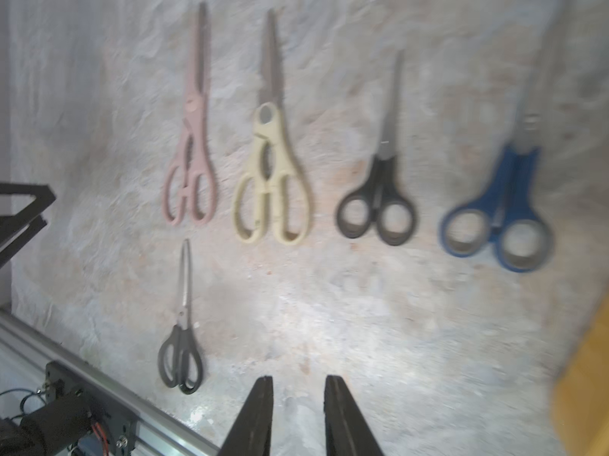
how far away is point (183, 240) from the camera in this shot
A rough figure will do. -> 0.31 meters
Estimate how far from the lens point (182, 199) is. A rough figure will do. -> 0.30 meters
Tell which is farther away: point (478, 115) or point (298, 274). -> point (298, 274)
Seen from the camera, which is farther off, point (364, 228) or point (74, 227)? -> point (74, 227)
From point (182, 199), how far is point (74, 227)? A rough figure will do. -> 0.23 meters
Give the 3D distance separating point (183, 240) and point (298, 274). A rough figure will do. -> 0.15 meters
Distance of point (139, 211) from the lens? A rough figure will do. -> 0.33 meters
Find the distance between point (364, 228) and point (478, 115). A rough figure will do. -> 0.11 meters
